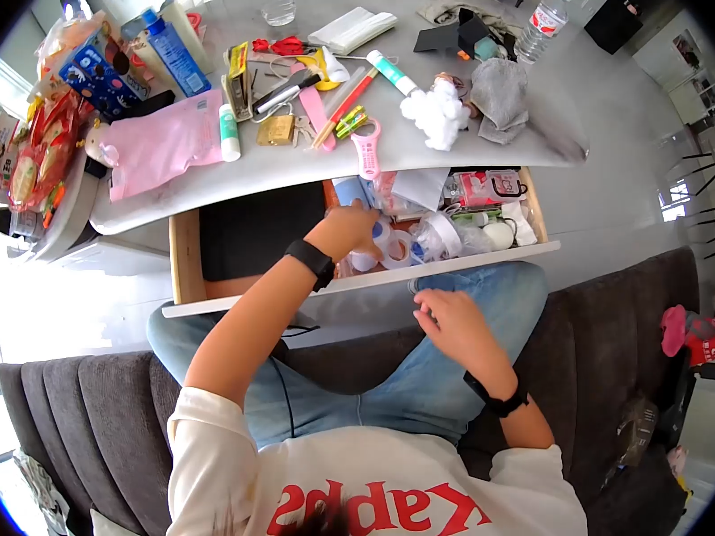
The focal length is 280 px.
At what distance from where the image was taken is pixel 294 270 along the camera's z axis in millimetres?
268

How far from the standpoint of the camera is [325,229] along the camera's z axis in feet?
1.004

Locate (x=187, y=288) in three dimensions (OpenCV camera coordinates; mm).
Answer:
(-288, 33, 402)

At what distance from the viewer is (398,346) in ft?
1.839

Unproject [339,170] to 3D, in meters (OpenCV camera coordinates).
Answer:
(-0.024, -0.130, 0.351)

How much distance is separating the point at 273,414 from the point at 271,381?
0.188ft

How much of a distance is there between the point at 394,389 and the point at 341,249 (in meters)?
0.281

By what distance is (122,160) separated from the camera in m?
0.283

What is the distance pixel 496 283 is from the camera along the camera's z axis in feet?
1.538

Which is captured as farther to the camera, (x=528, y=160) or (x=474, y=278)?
(x=474, y=278)

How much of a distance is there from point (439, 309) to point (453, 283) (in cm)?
30.6

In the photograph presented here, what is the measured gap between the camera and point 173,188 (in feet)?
1.108

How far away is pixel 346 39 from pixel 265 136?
0.241 meters

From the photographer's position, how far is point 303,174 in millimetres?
351

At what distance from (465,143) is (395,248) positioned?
20.2cm

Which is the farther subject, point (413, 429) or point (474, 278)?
point (474, 278)

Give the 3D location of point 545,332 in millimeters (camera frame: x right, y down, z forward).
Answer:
(398, 134, 470)

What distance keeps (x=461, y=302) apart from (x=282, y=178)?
28.5 centimetres

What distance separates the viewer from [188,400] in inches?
7.07

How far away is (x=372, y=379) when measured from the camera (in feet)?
1.778
